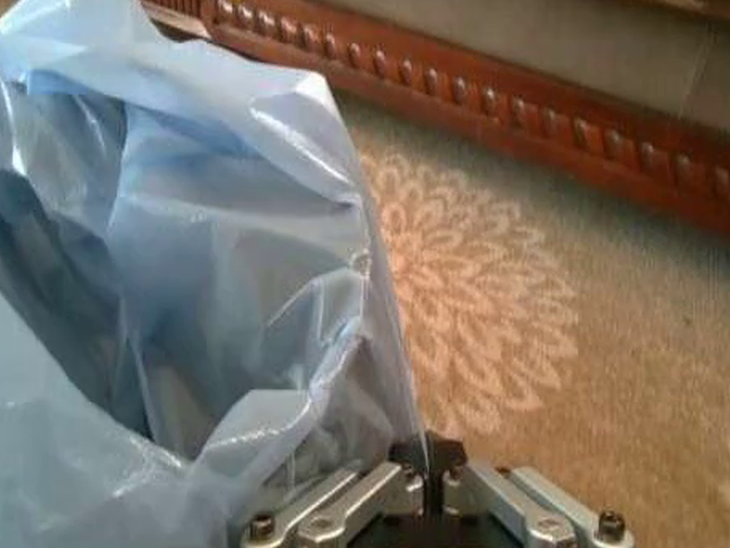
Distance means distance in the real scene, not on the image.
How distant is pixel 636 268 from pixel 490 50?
11.27 inches

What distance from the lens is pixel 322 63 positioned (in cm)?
75.9

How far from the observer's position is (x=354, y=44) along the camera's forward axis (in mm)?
725

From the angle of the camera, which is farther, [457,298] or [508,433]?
[457,298]

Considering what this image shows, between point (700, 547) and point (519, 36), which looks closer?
point (700, 547)

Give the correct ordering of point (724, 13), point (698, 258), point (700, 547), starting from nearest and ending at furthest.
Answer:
point (700, 547) < point (724, 13) < point (698, 258)

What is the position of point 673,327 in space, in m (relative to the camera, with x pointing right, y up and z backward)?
(0.364, -0.047, -0.592)

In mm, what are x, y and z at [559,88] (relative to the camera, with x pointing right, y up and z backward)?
(236, 168, -619)

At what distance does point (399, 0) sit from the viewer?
0.69 metres

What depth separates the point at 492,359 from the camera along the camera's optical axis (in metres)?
0.54

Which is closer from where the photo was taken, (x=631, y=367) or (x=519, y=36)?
(x=631, y=367)

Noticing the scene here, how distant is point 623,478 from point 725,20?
0.37m

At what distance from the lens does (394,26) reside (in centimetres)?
70.0

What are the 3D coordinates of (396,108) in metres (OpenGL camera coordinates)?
(0.045, 0.175, -0.732)

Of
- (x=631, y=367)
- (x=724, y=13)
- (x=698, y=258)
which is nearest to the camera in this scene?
(x=724, y=13)

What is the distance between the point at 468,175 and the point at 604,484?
43.1cm

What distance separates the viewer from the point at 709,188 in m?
0.57

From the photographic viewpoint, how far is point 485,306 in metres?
0.60

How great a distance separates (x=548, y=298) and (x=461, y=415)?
0.20 m

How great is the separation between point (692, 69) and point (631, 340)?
232 millimetres

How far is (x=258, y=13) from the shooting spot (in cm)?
78.5

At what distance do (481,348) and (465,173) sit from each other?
296mm

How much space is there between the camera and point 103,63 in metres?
0.21
